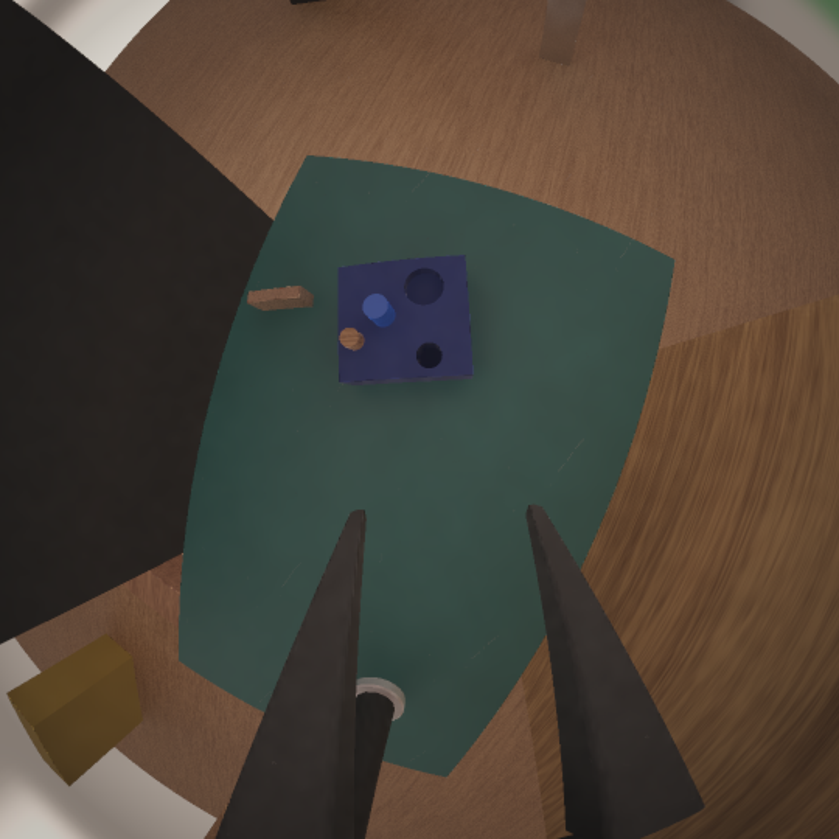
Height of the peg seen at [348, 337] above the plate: 2.2 cm
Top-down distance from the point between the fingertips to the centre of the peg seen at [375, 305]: 16.0 cm
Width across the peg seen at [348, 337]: 2.0 cm
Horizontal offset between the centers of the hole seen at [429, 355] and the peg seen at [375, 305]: 6.5 cm
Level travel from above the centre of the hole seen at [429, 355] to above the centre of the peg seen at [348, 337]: 8.1 cm
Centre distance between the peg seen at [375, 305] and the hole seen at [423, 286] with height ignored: 5.3 cm
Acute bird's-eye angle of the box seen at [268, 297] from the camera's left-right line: 1°
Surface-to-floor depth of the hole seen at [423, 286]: 1.6 cm
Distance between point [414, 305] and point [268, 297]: 18.5 cm
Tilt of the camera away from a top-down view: 7°
